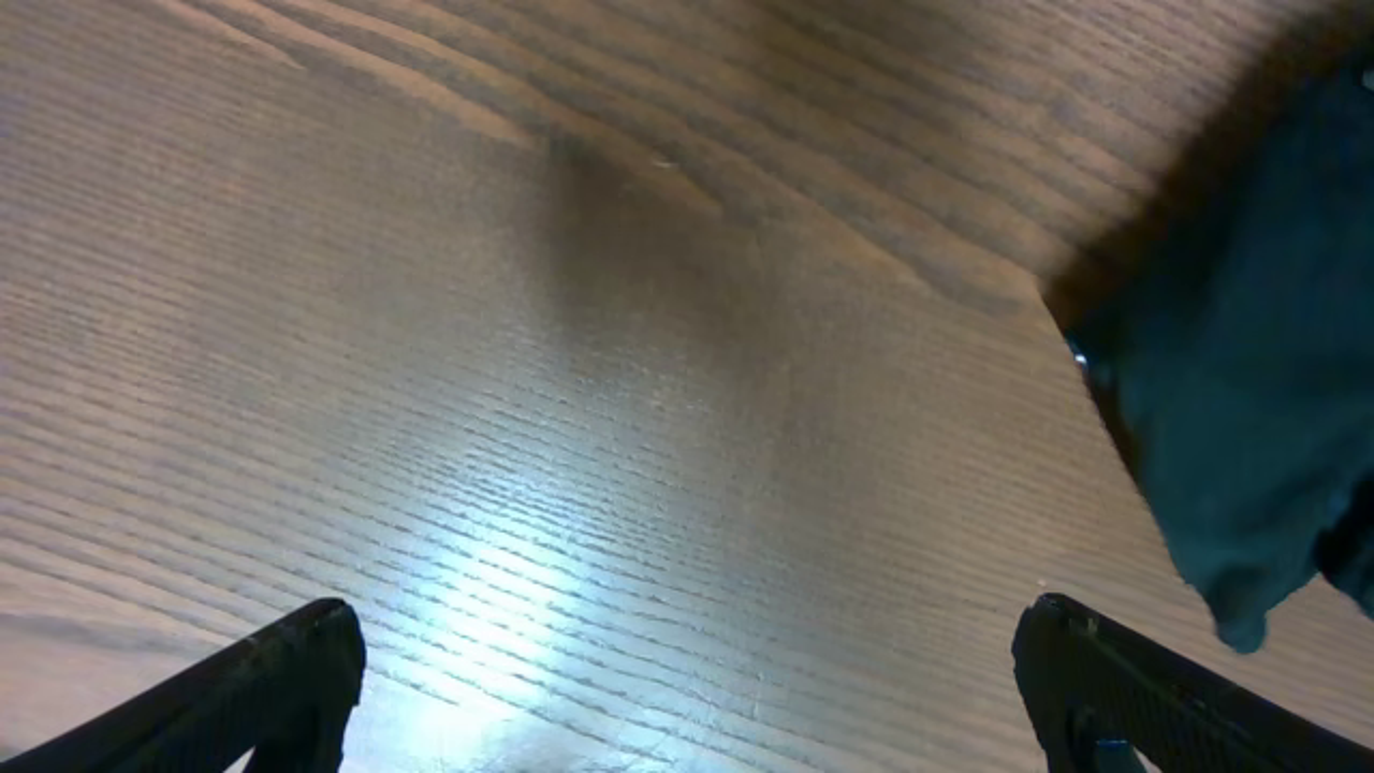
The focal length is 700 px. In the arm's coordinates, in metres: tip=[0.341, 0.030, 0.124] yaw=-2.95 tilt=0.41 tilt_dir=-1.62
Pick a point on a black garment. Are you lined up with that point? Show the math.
Black garment: at (1229, 346)
Spot straight below the gripper: (646, 466)
Gap right in the picture ~ 0.195 m
Gap up in the picture ~ 0.042 m
Picture right, in the arm's axes = (cos(yaw), sin(yaw)) = (cos(-2.95), sin(-2.95)) = (-0.982, -0.190)
Picture up, in the arm's axes = (-sin(yaw), cos(yaw)) = (0.190, -0.982)
Move = gap right * picture right + gap up * picture up = 0.195 * (-0.982, -0.190) + 0.042 * (0.190, -0.982) = (-0.184, -0.078) m
Target = tip + move = (0.341, 0.030) + (-0.184, -0.078) = (0.157, -0.048) m
Distance to move = sqrt((-0.184)**2 + (-0.078)**2) = 0.200 m
Lined up (within 0.02 m)? 0.200 >= 0.02, so no
